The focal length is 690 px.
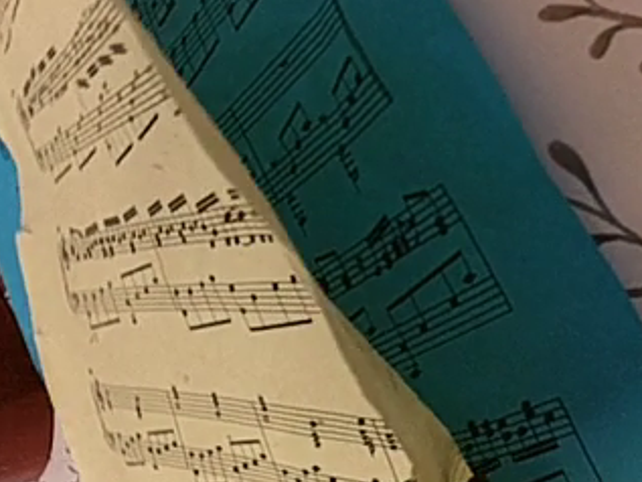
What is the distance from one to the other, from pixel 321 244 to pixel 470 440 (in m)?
0.047

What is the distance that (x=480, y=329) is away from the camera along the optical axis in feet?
0.373

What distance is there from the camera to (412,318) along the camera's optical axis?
0.123 meters

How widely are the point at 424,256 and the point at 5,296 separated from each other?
22.0 cm

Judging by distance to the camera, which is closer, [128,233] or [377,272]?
[377,272]

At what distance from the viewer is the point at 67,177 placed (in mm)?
188

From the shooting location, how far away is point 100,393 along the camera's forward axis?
0.696 ft

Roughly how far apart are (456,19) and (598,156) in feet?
0.102

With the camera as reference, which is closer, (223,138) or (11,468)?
(223,138)

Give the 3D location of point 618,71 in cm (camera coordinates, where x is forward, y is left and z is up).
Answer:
(8.9, -4.2, 2.4)

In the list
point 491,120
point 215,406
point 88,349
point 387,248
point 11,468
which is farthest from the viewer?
point 11,468

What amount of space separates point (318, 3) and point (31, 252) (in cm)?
14.9

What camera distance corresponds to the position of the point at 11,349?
0.261 metres

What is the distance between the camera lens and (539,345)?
0.107 metres

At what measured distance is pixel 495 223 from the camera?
0.107 m

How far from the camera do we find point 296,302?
0.455ft

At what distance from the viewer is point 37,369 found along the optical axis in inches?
10.17

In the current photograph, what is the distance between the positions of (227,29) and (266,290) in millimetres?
54

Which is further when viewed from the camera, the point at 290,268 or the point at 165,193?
the point at 165,193

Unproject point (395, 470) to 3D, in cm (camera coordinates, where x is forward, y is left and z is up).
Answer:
(13.4, -1.4, -4.7)

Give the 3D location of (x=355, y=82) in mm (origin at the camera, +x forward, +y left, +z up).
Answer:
(118, -6, 28)

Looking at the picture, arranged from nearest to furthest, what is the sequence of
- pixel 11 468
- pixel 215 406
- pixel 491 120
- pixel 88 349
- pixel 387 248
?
1. pixel 491 120
2. pixel 387 248
3. pixel 215 406
4. pixel 88 349
5. pixel 11 468

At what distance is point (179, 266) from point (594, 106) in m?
0.104
